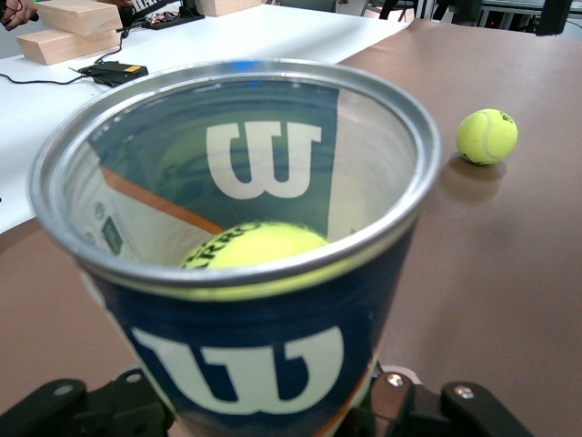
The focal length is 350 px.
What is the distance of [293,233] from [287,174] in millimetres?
23

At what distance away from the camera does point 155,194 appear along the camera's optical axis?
0.122 meters

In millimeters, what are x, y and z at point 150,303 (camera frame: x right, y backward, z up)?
(-26, -62, -14)

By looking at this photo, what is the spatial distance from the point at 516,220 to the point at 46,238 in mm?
479

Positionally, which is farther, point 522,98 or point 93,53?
point 93,53

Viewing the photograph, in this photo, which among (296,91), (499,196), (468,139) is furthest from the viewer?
(468,139)

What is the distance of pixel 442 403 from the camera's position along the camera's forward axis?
0.104 metres

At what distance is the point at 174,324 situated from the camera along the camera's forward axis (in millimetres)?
65

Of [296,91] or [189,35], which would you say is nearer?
[296,91]

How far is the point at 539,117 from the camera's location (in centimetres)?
54.6

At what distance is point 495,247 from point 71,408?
34.7cm

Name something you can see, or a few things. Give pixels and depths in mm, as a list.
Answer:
- can (255, 365): 71 mm

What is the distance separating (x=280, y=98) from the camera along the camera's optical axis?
123 millimetres

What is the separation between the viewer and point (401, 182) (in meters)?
0.102

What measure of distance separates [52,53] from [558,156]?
100.5 centimetres

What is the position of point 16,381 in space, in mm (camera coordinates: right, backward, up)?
(-190, -241, -109)

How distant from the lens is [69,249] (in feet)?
0.211

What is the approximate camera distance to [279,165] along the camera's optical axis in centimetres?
13.4
